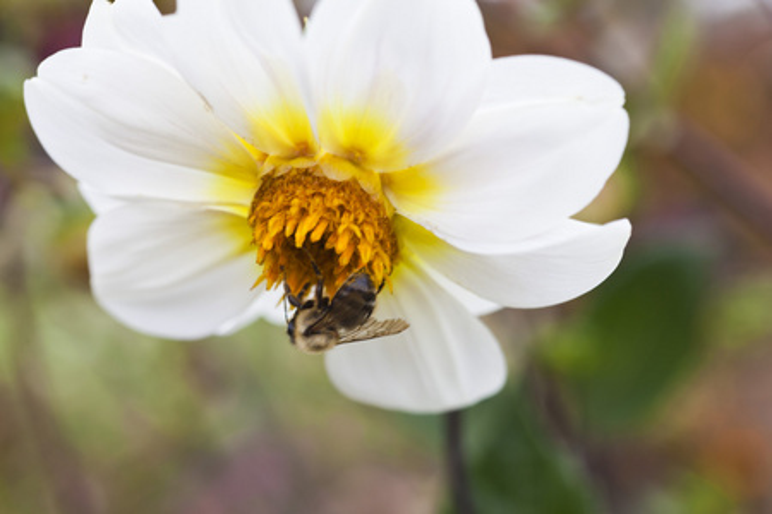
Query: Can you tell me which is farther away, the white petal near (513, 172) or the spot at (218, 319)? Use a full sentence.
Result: Between the white petal near (513, 172) and the spot at (218, 319), the one lying at greater depth is the spot at (218, 319).
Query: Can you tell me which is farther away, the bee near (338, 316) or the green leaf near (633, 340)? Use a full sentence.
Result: Between the bee near (338, 316) and the green leaf near (633, 340), the one lying at greater depth is the green leaf.
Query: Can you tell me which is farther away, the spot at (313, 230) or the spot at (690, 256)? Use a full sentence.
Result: Between the spot at (313, 230) and the spot at (690, 256), the one lying at greater depth is the spot at (690, 256).
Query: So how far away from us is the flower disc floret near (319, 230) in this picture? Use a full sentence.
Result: The distance between the lens and the flower disc floret near (319, 230) is 19.5 cm.
